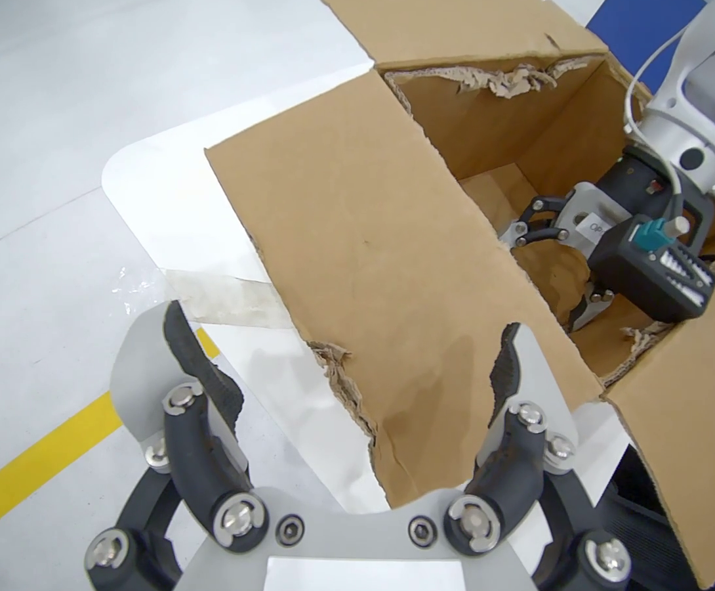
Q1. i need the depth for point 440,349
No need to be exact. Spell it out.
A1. fifteen centimetres

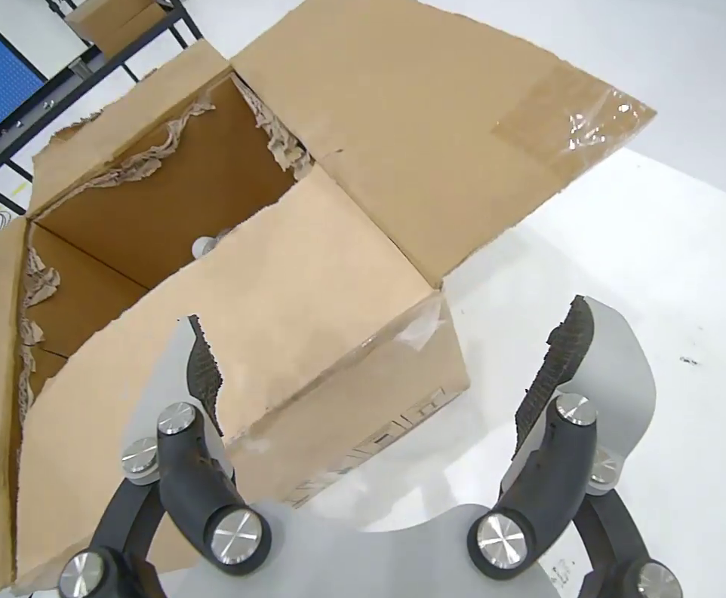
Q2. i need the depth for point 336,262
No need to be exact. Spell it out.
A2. eighteen centimetres

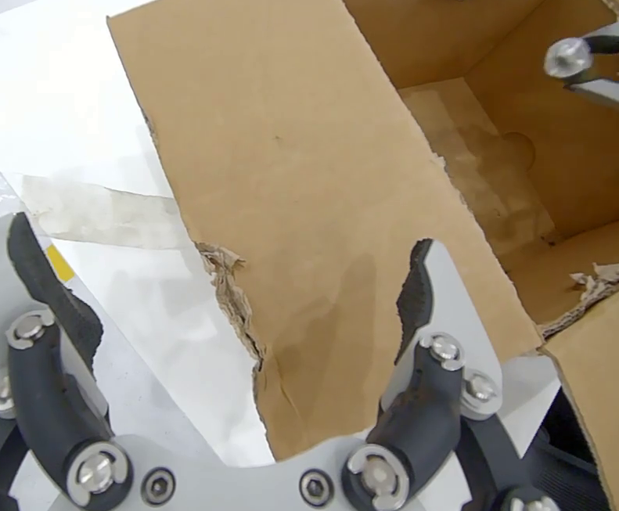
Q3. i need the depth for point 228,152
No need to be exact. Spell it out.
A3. sixteen centimetres

